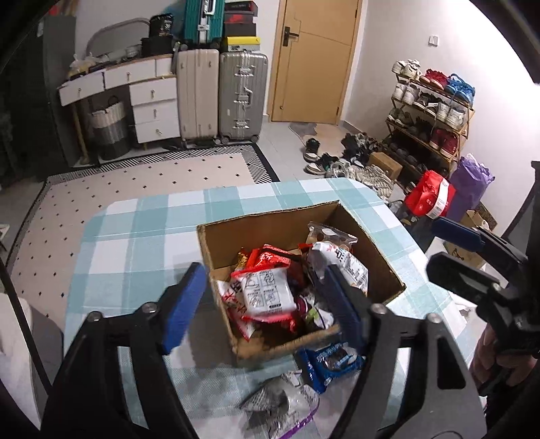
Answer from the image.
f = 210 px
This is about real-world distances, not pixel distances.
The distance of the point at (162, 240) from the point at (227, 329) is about 0.24 m.
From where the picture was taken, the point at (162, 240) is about 0.33 m away.
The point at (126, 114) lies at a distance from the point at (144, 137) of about 0.28 m.
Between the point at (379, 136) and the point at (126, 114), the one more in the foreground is the point at (126, 114).
